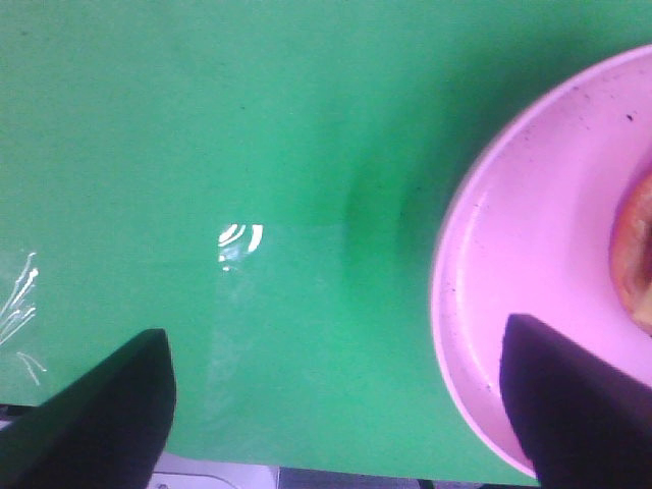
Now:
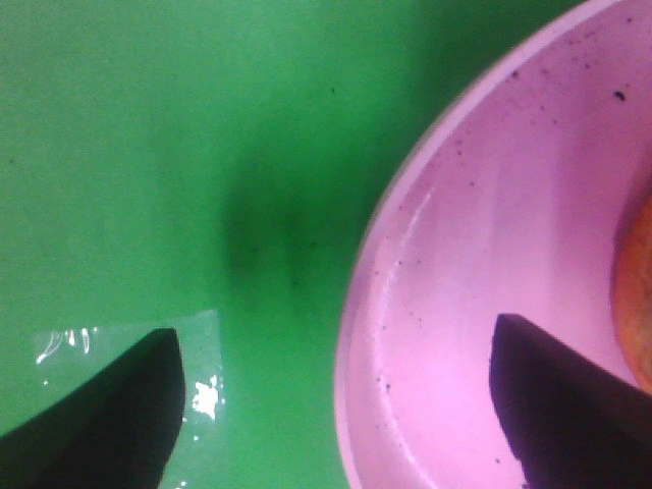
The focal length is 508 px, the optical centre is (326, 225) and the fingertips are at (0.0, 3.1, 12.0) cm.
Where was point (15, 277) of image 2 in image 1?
[224, 183]
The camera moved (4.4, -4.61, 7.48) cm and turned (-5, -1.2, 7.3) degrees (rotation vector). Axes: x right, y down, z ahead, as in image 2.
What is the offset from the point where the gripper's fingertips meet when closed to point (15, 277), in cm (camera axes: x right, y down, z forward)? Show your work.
Same point in image 1: (224, 183)
Lens distortion: small
Corrected for the turn = (224, 183) rotated by (5, 1.2, -7.3) degrees = (227, 151)
Shift in x = 227 - 15 = 212 px
Pixels from centre = 227 - 326 = -99 px
Depth = (focal length * move right - pixels from centre * move ahead) / shift = (508 * 4.4 - (-99) * 7.48) / 212 = (2235.2 - (-740.52)) / 212 = 2975.72 / 212 = 14.0 cm
Right of the camera = (x - centre x) * depth / focal length = (15 - 326) * 14.0 / 508 = -8.6 cm
Down from the camera = (y - centre y) * depth / focal length = (277 - 225) * 14.0 / 508 = 1.4 cm
From the fingertips = (right, down, depth) - fingertips = (-8.6, 1.4, 14.0) - (0.0, 3.1, 12.0) = (-8.6, -1.7, 2.0) cm
If I closed now, would that point be between the fingertips? no
